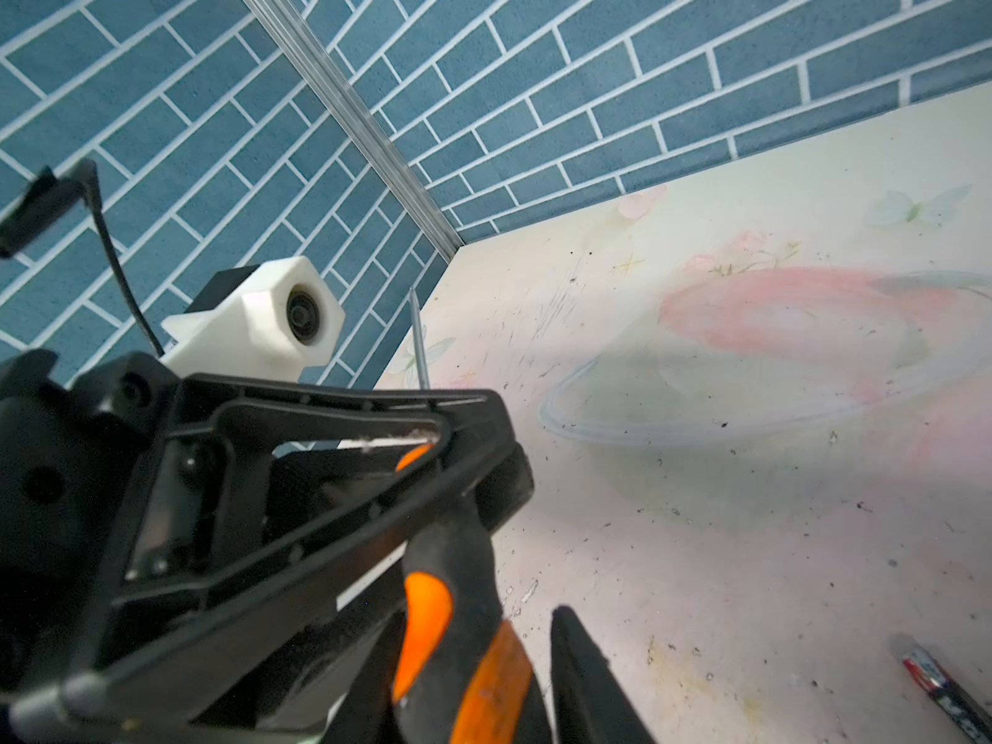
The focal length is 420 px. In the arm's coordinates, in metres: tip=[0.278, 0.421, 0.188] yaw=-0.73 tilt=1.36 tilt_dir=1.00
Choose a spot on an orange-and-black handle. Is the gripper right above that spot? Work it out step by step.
Orange-and-black handle: pixel (451, 580)
Where the gripper would land: (471, 629)
Gap right in the picture ≈ 0.010 m (measured parallel to the ground, though from here the point appears left of the landing spot)
Gap up in the picture ≈ -0.001 m
Picture right, in the arm's axes = (cos(yaw), sin(yaw)) = (cos(-0.73), sin(-0.73)) = (0.745, -0.667)
Picture up, in the arm's axes = (-sin(yaw), cos(yaw)) = (0.667, 0.745)
Move = gap right × picture right + gap up × picture up = 0.010 × (0.745, -0.667) + (-0.001) × (0.667, 0.745) = (0.007, -0.007) m
Goal = tip + move = (0.278, 0.421) + (0.007, -0.007) = (0.285, 0.414) m
Distance to move = √(0.007² + (-0.007)²) = 0.010 m
Lined up (within 0.02 m)? 0.010 < 0.02, so yes
